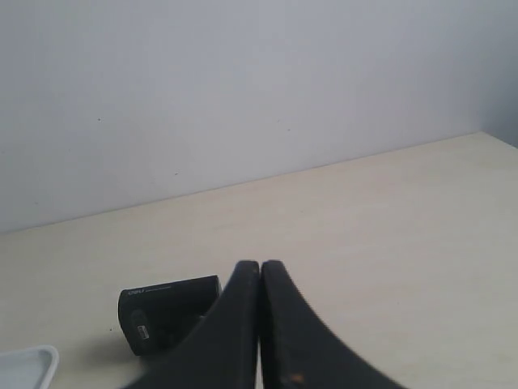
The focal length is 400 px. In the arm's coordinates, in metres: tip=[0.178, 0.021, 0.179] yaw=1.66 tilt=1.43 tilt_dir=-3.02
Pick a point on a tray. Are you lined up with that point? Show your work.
Tray: at (27, 365)
Where the gripper would land if it went straight down: below the image
Error right in the image: about -0.284 m
Error up in the image: about 0.177 m
Image right, in the arm's axes = (cos(yaw), sin(yaw)) = (cos(1.66), sin(1.66)) = (-0.089, 0.996)
Image up, in the arm's axes = (-sin(yaw), cos(yaw)) = (-0.996, -0.089)
Move = error right * image right + error up * image up = -0.284 * (-0.089, 0.996) + 0.177 * (-0.996, -0.089) = (-0.151, -0.299) m
Target = tip + move = (0.178, 0.021) + (-0.151, -0.299) = (0.027, -0.278) m
Length of the move = sqrt((-0.151)^2 + (-0.299)^2) = 0.335 m
Lined up (within 0.02 m)? 0.335 >= 0.02, so no
